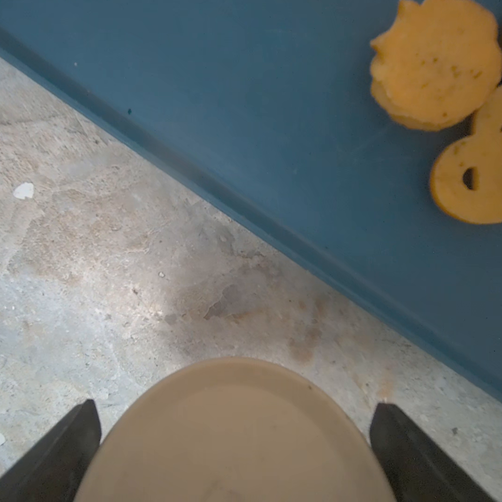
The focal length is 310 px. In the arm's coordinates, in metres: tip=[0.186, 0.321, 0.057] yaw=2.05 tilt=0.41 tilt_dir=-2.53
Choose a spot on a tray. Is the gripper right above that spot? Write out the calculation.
Tray: at (202, 44)
Where the gripper would land: (241, 354)
Gap right in the image ~ -0.015 m
Gap up in the image ~ 0.121 m
Image right, in the arm's axes = (cos(yaw), sin(yaw)) = (cos(2.05), sin(2.05)) = (-0.461, 0.887)
Image up, in the arm's axes = (-sin(yaw), cos(yaw)) = (-0.887, -0.461)
Move = gap right * image right + gap up * image up = -0.015 * (-0.461, 0.887) + 0.121 * (-0.887, -0.461) = (-0.100, -0.069) m
New position = tip + move = (0.186, 0.321) + (-0.100, -0.069) = (0.086, 0.252) m
Distance to move = sqrt((-0.100)**2 + (-0.069)**2) = 0.121 m
Lined up (within 0.02 m)? 0.121 >= 0.02, so no
